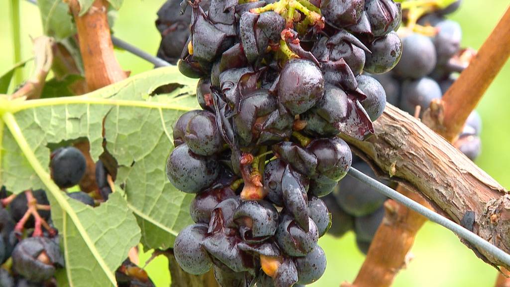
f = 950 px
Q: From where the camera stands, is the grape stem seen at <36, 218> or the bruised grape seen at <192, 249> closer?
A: The bruised grape.
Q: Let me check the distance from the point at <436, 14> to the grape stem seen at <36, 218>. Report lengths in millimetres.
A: 224 millimetres.
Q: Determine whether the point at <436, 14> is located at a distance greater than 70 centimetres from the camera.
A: Nope.
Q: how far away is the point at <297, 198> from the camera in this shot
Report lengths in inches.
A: 10.7 inches.
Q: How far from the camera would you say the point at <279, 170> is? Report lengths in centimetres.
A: 27.7 centimetres.
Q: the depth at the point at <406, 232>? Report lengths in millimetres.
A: 415 millimetres.
